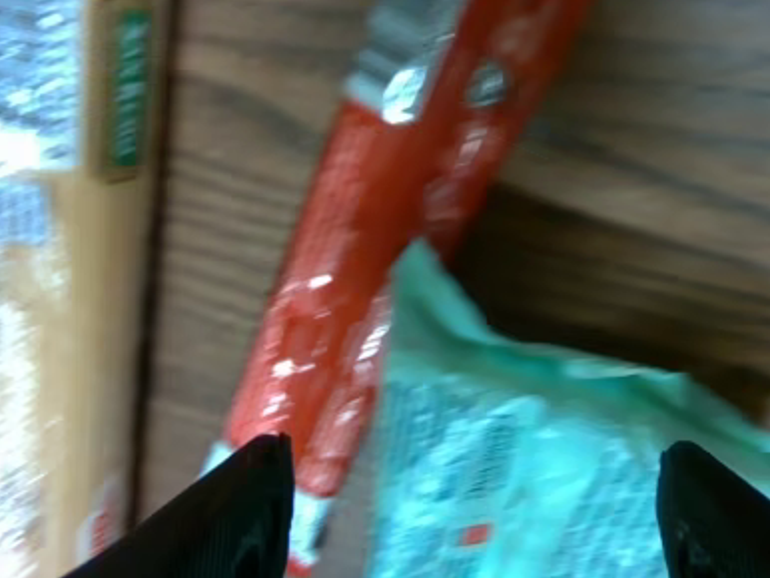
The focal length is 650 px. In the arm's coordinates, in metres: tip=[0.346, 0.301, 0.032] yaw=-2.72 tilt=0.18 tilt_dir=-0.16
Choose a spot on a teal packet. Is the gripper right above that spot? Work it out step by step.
Teal packet: pixel (523, 427)
Spot straight below the gripper: (491, 424)
Offset right in the picture: about 0.006 m
Offset up in the picture: about 0.001 m
Picture right, in the arm's axes = (cos(yaw), sin(yaw)) = (cos(-2.72), sin(-2.72)) = (-0.912, -0.409)
Picture up, in the arm's axes = (-sin(yaw), cos(yaw)) = (0.409, -0.912)
Move = offset right * picture right + offset up * picture up = 0.006 * (-0.912, -0.409) + 0.001 * (0.409, -0.912) = (-0.005, -0.003) m
Target = tip + move = (0.346, 0.301) + (-0.005, -0.003) = (0.341, 0.298) m
Length of the move = sqrt((-0.005)^2 + (-0.003)^2) = 0.006 m
Lined up (within 0.02 m)? 0.006 < 0.02, so yes
